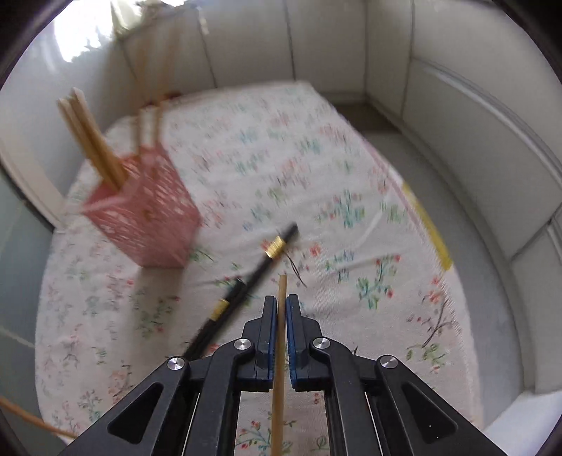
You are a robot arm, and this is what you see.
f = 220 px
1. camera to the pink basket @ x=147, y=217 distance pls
141 millimetres
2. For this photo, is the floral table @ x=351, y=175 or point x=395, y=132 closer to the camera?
the floral table @ x=351, y=175
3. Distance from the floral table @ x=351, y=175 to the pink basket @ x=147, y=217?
195 millimetres
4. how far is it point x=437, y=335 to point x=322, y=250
113 millimetres
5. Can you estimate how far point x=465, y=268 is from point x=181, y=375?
660 millimetres
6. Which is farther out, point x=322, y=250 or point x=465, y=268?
point x=465, y=268
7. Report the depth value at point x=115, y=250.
200 millimetres
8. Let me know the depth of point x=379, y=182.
199 millimetres
